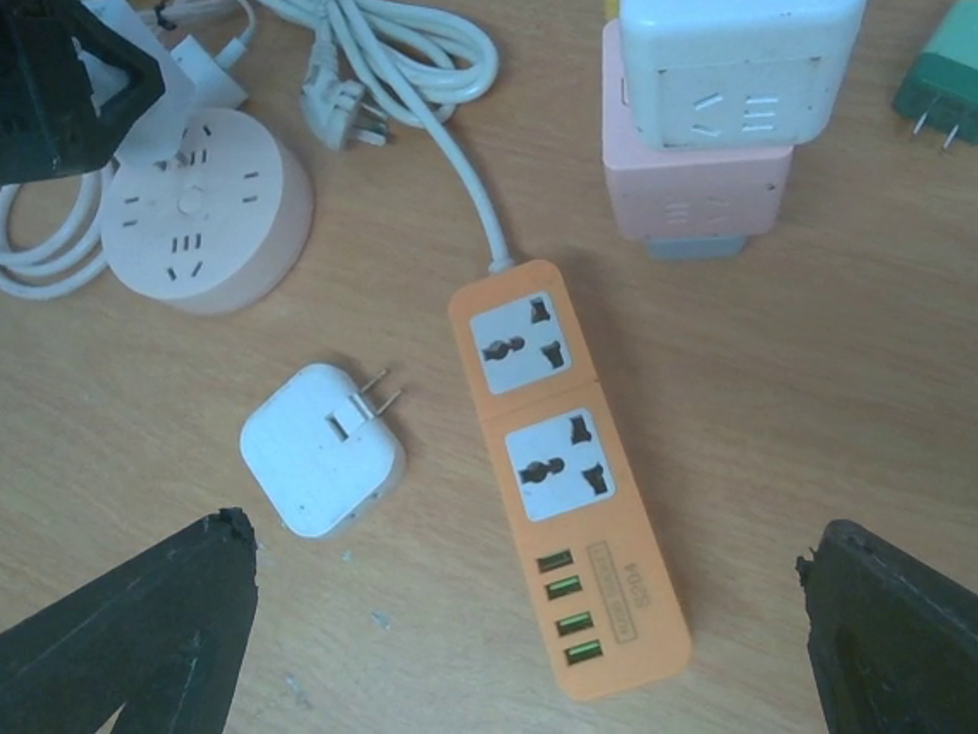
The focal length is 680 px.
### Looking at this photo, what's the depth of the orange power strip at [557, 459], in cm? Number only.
24.9

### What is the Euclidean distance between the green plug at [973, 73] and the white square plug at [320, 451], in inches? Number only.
11.9

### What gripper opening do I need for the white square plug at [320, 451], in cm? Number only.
7.1

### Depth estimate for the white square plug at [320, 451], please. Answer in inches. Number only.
11.2

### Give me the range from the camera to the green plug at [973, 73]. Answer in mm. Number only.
259

